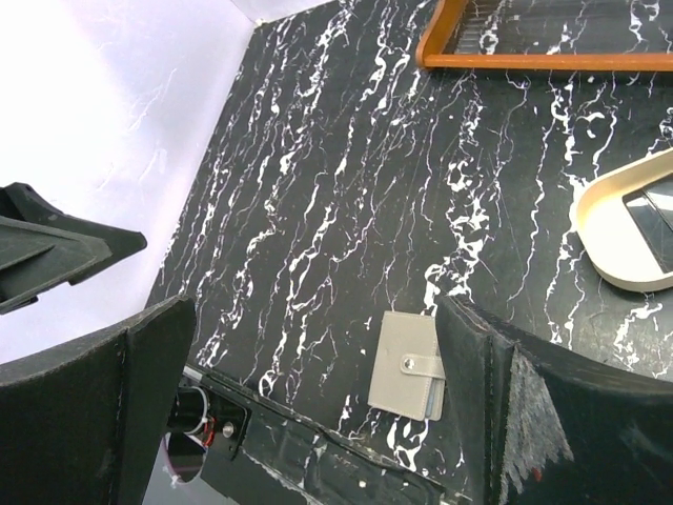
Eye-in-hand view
Q: Tell me the distance between the point at (247, 411) and the point at (433, 280). I need it in centimetres.
A: The direct distance between the point at (247, 411) and the point at (433, 280) works out to 30.8 centimeters.
Q: Of the point at (509, 103) and the point at (455, 24), which is a longer way from the camera?
A: Between the point at (509, 103) and the point at (455, 24), the object deeper in the scene is the point at (455, 24).
Q: How much distance lies between the point at (584, 315) and the point at (509, 103), point to point? I need it in centimetres.
A: As the crow flies, the point at (584, 315) to the point at (509, 103) is 26.1 centimeters.
Q: From where this photo was taken, how far away is the point at (571, 419)? I need it in centimetres.
A: From the look of it, the point at (571, 419) is 6.8 centimeters from the camera.
